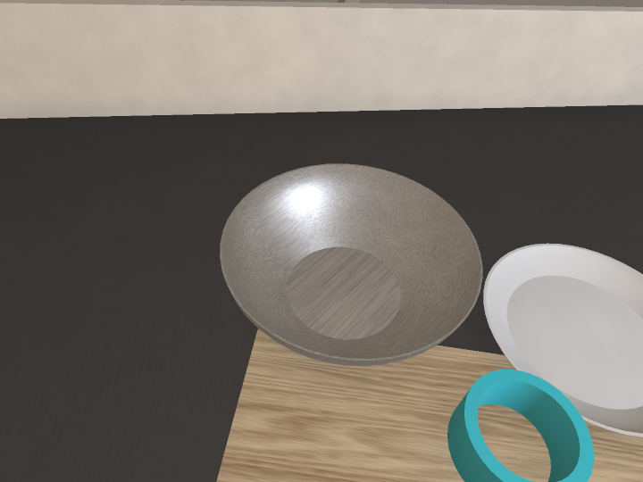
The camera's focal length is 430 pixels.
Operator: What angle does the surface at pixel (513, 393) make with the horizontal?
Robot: ~90 degrees.
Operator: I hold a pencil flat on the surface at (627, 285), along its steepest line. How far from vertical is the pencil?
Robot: ~56 degrees.
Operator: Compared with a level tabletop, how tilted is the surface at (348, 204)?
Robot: ~48 degrees.
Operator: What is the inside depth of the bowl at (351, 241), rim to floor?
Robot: ~7.5cm.
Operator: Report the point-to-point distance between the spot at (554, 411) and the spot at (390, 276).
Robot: ~19.7cm.
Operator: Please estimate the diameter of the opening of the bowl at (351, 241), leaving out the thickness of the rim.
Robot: ~24.2cm.
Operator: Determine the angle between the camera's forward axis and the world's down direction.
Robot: ~43 degrees.
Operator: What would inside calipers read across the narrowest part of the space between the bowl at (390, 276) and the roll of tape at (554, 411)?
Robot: ~4.2cm.
